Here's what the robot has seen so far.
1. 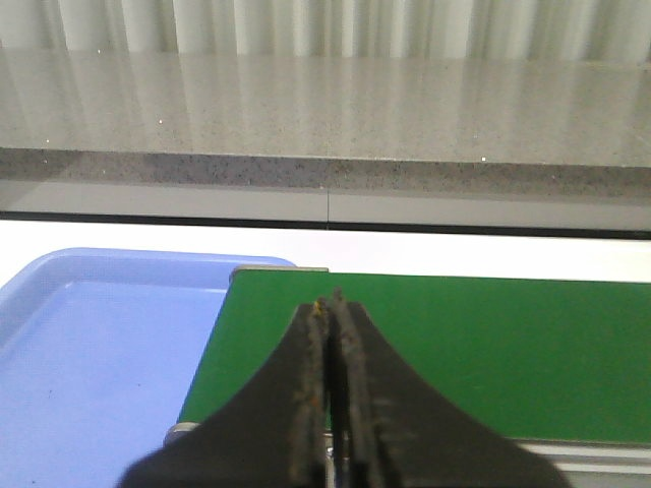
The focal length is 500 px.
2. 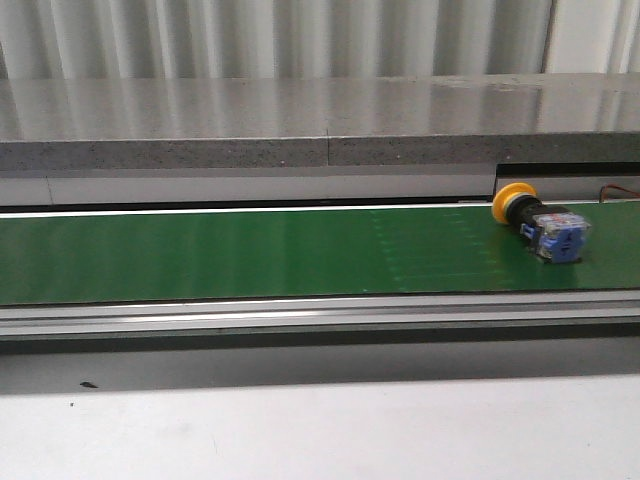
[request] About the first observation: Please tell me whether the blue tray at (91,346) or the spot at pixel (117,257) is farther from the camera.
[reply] spot at pixel (117,257)
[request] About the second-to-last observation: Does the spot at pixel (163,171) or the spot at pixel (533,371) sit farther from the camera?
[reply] spot at pixel (163,171)
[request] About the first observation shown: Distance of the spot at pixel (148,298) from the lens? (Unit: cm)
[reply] 46
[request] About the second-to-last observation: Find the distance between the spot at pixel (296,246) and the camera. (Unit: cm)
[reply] 55
